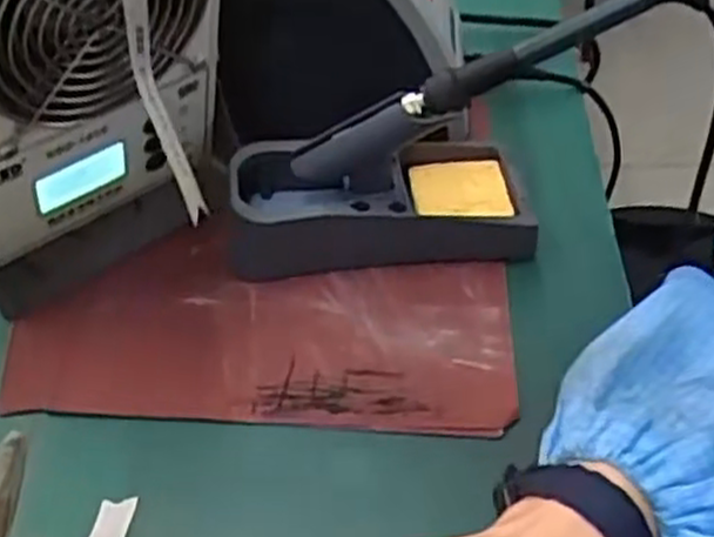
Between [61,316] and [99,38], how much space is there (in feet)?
0.51

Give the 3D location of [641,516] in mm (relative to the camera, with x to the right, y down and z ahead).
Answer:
(98, 86, 312)

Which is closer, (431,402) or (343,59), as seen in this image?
(431,402)

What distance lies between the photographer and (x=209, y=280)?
1.646 feet

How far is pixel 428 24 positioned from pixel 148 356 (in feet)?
0.88

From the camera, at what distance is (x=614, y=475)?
0.33 meters

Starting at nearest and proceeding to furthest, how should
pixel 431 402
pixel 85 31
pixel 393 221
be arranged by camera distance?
pixel 85 31
pixel 431 402
pixel 393 221

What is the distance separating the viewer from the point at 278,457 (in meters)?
0.42

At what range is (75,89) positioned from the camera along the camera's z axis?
415 mm

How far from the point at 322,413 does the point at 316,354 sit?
1.46 inches

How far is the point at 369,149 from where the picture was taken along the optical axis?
0.48 metres

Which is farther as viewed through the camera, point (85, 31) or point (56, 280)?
point (56, 280)

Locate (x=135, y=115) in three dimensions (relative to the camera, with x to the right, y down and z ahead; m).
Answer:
(-0.116, -0.080, 0.473)

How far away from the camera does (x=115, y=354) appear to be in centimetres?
45.6

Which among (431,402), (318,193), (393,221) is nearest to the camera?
(431,402)

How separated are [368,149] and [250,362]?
12.8cm

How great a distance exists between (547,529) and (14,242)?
325 mm

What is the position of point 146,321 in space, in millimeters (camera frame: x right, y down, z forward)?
(-112, 28, 480)

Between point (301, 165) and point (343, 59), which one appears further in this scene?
point (343, 59)

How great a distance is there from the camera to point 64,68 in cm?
40.5

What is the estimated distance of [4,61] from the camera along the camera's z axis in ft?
1.26

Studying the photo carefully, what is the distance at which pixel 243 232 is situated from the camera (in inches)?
18.84

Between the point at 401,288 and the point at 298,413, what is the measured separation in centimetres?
9.8
